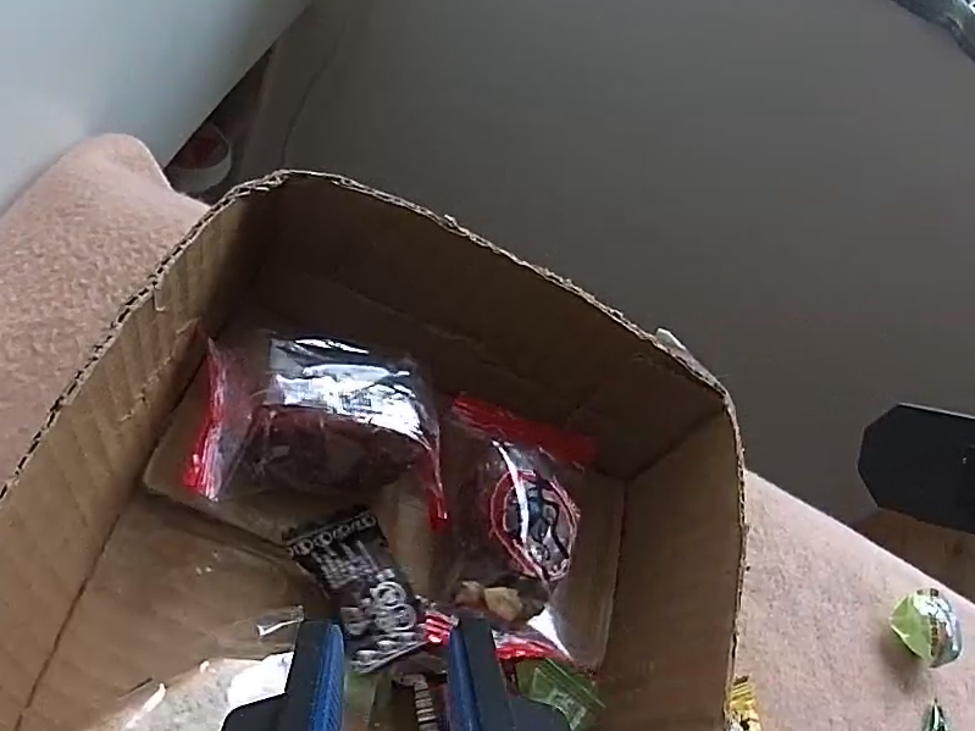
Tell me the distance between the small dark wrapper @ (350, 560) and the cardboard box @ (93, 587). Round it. 7cm.
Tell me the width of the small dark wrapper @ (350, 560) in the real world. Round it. 2cm.
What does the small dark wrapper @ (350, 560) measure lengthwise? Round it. 4cm.
